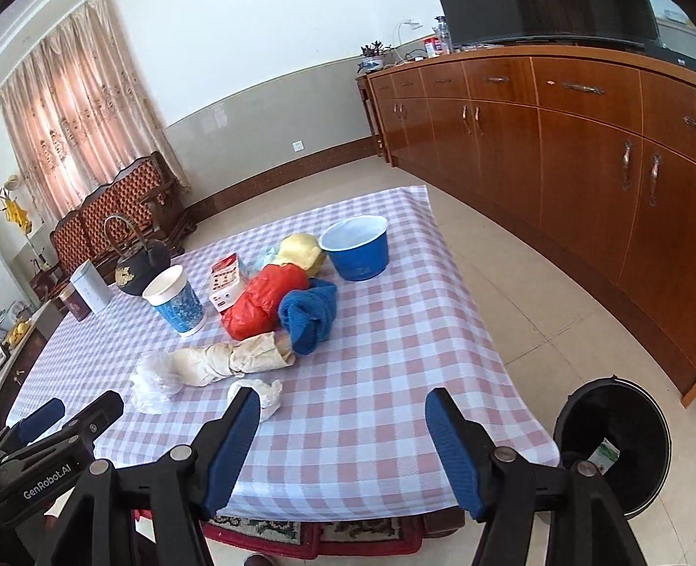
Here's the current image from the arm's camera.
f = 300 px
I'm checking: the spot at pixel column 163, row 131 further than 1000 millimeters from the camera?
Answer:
yes
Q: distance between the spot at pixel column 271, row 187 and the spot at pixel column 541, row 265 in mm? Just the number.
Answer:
2351
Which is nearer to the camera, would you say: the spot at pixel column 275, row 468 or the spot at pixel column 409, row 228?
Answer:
spot at pixel column 275, row 468
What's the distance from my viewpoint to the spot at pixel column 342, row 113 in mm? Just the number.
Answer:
2424
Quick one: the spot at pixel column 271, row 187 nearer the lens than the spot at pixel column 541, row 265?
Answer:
no
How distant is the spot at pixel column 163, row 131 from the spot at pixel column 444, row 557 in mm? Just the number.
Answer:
3165
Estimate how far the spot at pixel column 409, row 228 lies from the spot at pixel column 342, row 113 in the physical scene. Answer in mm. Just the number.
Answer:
2462
